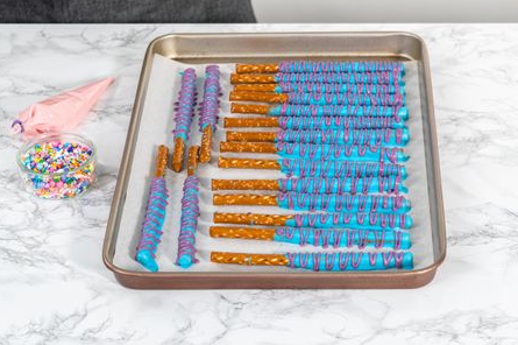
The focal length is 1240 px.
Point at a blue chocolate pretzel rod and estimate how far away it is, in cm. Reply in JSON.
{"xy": [328, 74], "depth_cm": 136.6}
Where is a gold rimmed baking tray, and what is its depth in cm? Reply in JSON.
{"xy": [277, 54], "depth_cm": 140.2}
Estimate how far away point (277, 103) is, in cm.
135.0
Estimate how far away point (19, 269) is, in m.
1.185
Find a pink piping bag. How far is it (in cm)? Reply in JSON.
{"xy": [59, 110], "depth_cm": 131.4}
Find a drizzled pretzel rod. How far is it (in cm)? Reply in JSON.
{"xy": [321, 260], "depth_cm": 116.7}
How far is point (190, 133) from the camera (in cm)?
131.0
